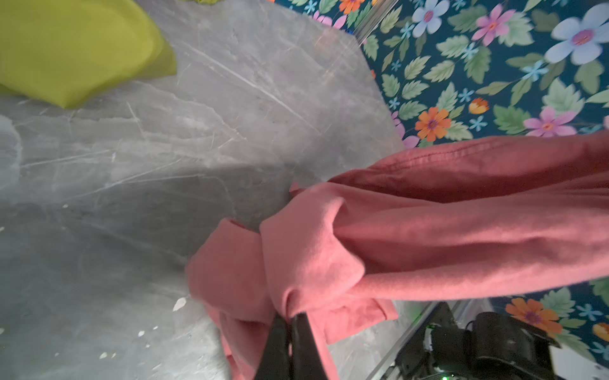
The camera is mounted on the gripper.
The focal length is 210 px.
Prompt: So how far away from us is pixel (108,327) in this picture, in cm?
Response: 18.8 cm

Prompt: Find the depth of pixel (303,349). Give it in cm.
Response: 6.5 cm

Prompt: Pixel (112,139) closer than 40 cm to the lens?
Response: Yes

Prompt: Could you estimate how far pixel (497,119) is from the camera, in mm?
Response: 512 mm

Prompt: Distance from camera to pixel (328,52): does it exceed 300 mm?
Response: Yes

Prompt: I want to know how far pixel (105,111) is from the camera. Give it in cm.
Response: 24.3 cm

